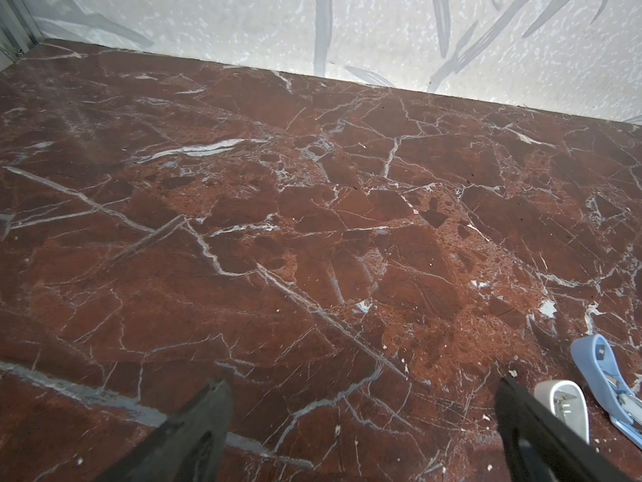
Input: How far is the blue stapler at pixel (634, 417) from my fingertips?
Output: 23 centimetres
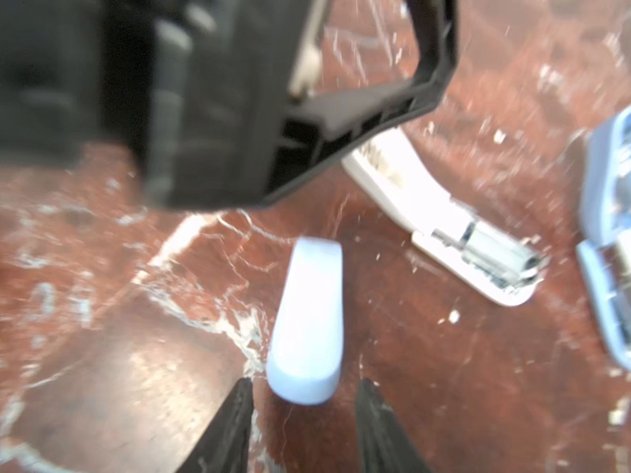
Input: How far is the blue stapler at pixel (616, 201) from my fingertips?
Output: 17 centimetres
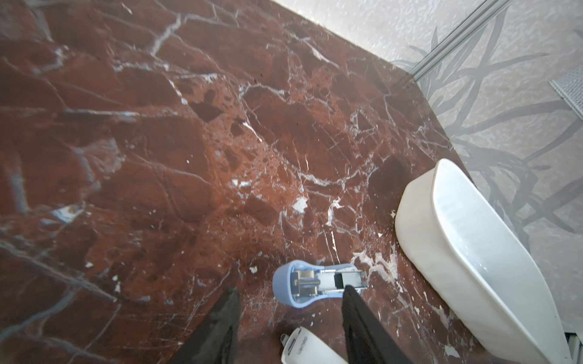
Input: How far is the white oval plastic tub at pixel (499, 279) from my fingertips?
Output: 43 centimetres
